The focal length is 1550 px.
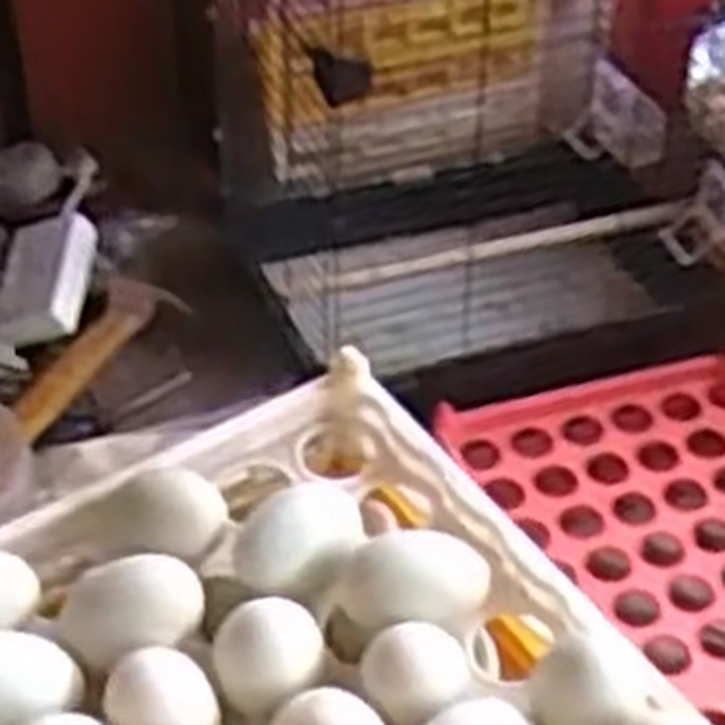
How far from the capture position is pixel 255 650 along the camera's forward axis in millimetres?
621

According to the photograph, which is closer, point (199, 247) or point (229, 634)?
point (229, 634)

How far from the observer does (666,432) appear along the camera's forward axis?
128.0 centimetres

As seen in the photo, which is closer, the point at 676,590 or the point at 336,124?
the point at 676,590

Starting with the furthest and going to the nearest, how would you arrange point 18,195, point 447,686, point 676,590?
point 18,195 → point 676,590 → point 447,686

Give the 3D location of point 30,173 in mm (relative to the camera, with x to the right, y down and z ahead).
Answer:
(-305, -174, 1472)

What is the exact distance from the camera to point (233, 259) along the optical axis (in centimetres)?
138.3

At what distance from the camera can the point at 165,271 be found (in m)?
1.379

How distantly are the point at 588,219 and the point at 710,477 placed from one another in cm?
25.2

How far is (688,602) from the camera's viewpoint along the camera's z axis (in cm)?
114.4

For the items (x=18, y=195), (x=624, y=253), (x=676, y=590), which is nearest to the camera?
(x=676, y=590)

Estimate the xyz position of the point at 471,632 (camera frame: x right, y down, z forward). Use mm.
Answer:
(47, 115, 658)

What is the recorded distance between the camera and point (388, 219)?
4.529ft

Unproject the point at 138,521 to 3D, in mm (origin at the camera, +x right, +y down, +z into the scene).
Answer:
(-96, 68, 676)

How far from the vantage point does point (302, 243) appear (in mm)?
1396

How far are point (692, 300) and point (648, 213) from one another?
0.279 feet

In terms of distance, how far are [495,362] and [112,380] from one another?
314 mm

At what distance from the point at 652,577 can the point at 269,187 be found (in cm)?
49.1

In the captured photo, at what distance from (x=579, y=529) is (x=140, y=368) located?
0.383 meters

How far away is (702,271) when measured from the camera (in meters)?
1.288

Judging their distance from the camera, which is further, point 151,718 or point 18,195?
point 18,195

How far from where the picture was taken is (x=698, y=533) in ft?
3.921

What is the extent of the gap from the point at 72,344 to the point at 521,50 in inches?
23.48
